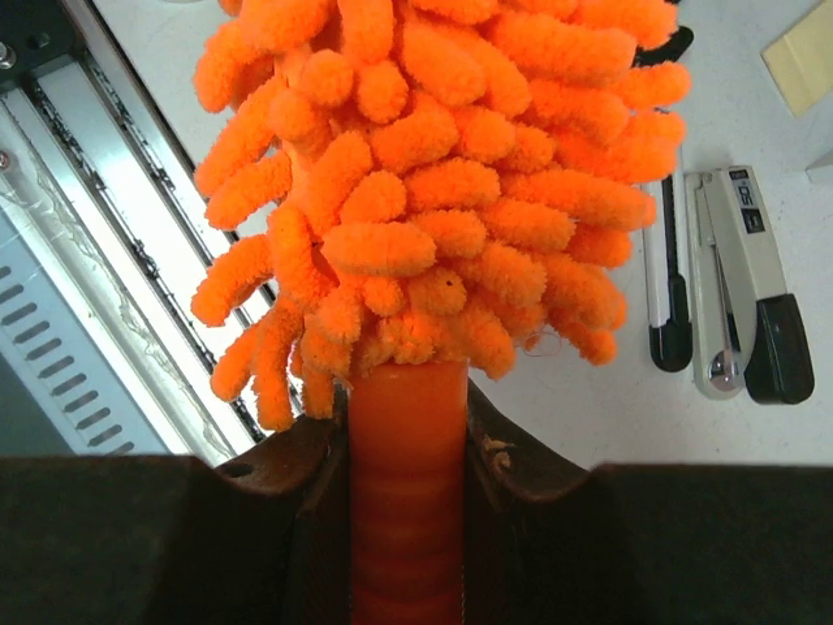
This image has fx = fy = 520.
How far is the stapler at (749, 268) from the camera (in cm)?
31.6
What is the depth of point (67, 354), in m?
0.27
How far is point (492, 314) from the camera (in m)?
0.09
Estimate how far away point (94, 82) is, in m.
0.27
